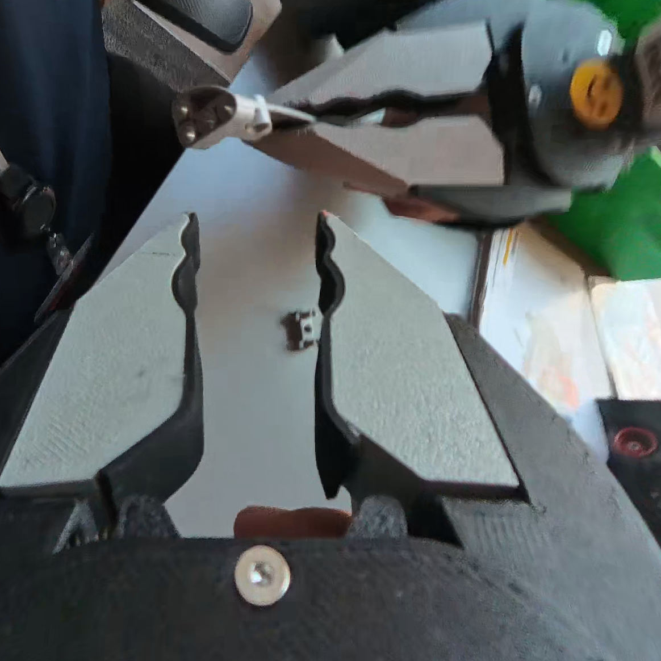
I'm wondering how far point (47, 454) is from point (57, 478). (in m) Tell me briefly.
Point (57, 478) and point (47, 454) are 0.005 metres apart.
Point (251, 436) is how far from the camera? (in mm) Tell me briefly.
Relative to the camera, point (251, 436) sits at a depth of 248 millimetres.
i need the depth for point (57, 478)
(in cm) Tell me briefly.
Looking through the camera, point (57, 478) is about 6.2 centimetres away.
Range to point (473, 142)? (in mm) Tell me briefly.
The depth of point (473, 142) is 178 millimetres.
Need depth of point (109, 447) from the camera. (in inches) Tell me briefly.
From where the picture was taken, point (109, 447) is about 2.6 inches away.
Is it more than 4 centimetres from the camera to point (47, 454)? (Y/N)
Y
